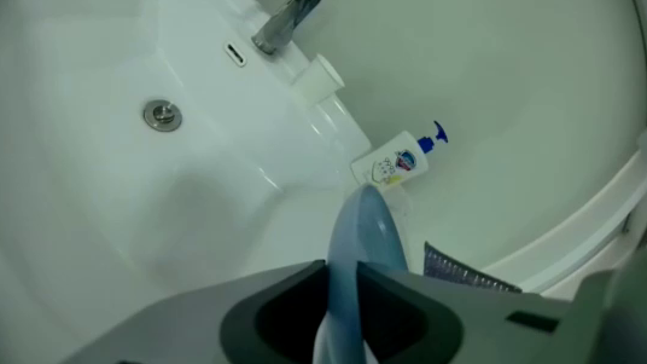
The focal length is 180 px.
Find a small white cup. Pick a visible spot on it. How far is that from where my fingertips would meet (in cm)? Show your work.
Where the fingertips would meet: at (352, 255), depth ≈ 11.0 cm
Small white cup: at (319, 81), depth ≈ 28.3 cm
Forward = object depth − fingertip depth = 28.3 − 11.0 = 17.3 cm
Right of the fingertips ≈ -4.2 cm
Down from the fingertips ≈ -20.4 cm
Total distance = √(forward² + right² + down²) = √(17.3² + (-4.2)² + (-20.4)²) = 27.1 cm
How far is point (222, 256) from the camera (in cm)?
21.1
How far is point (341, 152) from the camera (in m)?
0.373
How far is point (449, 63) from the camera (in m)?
0.417
